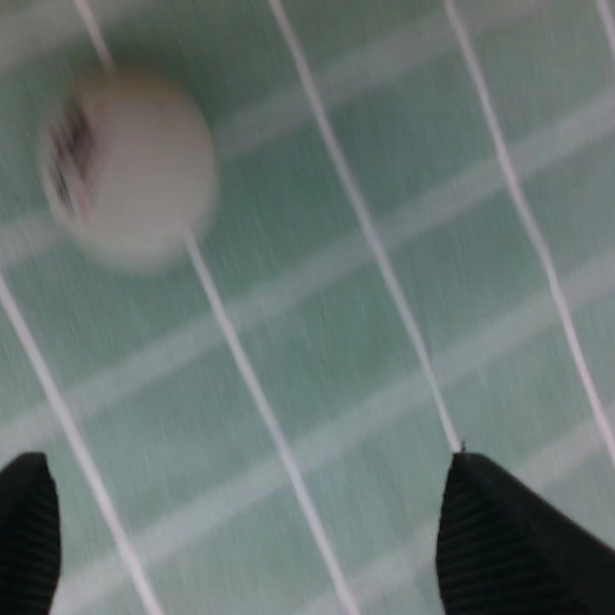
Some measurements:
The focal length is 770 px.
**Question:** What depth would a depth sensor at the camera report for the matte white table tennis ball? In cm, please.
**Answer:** 17.8 centimetres.

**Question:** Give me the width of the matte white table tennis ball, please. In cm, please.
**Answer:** 4.0 centimetres.

